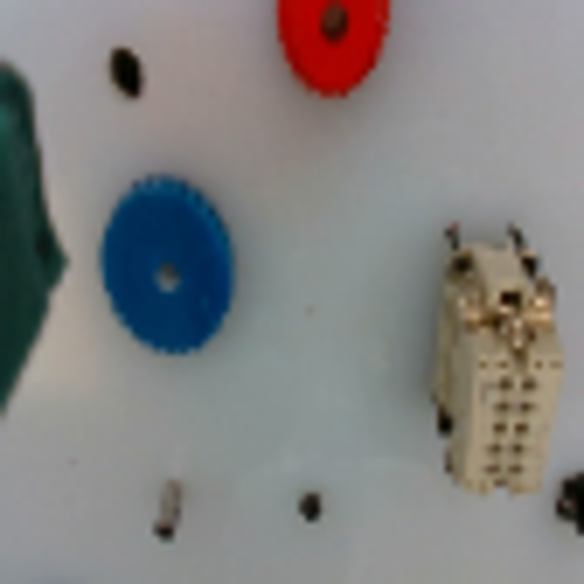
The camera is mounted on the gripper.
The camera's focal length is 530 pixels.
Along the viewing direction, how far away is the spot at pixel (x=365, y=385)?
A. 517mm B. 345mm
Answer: B.
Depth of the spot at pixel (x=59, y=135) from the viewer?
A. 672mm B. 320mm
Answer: B.
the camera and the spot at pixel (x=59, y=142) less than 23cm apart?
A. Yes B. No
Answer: B.
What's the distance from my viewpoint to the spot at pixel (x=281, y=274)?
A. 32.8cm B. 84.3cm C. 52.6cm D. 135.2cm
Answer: A.
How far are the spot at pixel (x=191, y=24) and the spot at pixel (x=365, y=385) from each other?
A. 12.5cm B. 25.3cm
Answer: B.
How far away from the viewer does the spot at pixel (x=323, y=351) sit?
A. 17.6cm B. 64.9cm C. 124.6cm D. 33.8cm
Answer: D.
